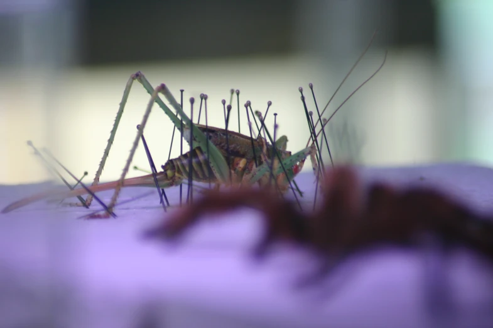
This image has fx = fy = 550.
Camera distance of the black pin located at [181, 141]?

12.8 cm

